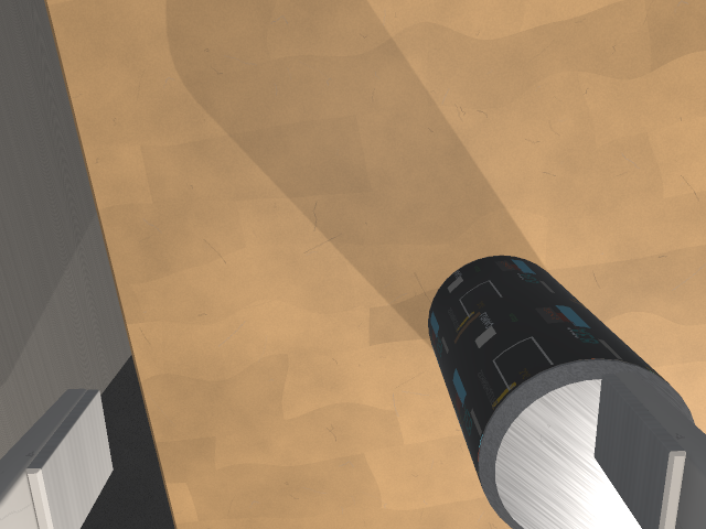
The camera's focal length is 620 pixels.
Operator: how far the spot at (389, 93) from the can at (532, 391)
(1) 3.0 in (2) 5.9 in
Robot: (2)
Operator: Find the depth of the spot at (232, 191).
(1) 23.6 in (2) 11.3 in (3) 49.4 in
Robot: (2)
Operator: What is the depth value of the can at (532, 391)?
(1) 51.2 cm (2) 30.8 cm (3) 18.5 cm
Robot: (3)
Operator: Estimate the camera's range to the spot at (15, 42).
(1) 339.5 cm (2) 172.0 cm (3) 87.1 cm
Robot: (3)
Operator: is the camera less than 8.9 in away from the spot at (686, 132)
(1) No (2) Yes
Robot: (1)
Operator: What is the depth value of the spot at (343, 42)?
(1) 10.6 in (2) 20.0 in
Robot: (1)
